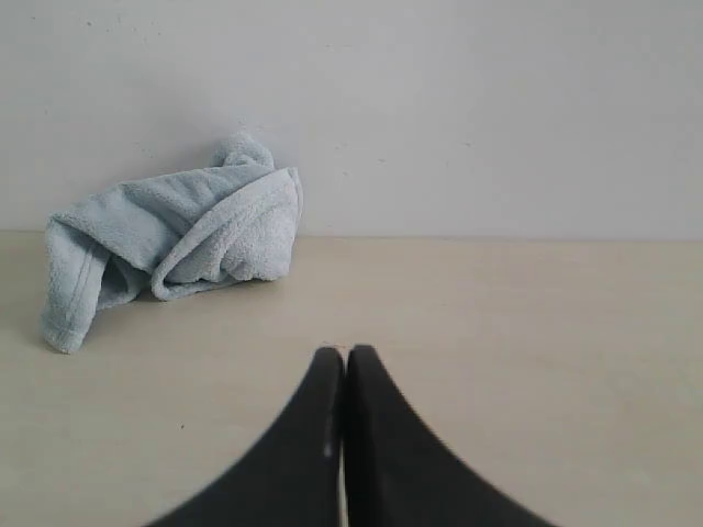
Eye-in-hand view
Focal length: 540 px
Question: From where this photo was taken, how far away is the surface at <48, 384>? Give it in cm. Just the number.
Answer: 45.9

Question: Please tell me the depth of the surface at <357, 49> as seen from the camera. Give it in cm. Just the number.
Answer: 60.4

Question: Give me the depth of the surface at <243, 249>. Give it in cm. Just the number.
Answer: 56.8

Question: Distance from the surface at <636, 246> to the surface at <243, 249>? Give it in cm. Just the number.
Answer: 45.5

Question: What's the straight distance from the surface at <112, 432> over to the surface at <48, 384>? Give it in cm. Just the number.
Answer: 9.6

